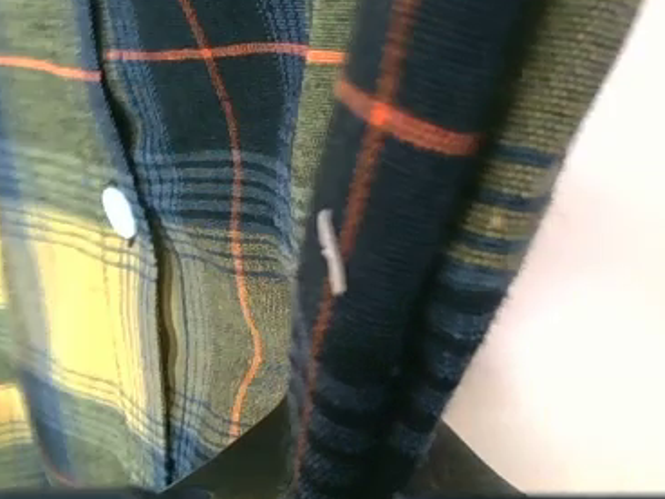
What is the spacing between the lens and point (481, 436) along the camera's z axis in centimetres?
28.3

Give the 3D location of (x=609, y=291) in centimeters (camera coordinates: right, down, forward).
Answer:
(10.3, 1.5, 26.2)

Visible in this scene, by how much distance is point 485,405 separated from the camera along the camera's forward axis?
0.281 m

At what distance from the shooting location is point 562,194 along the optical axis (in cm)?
25.8

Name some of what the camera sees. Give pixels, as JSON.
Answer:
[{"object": "plaid cloth", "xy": [351, 282]}]

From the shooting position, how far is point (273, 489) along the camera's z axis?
7.9 cm

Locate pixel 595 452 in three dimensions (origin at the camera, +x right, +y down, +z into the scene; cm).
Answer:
(10.3, 8.0, 27.7)

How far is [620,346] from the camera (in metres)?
0.266

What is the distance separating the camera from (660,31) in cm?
24.1

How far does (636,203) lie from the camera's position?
254 millimetres

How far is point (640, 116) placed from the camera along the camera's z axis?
24.8 centimetres
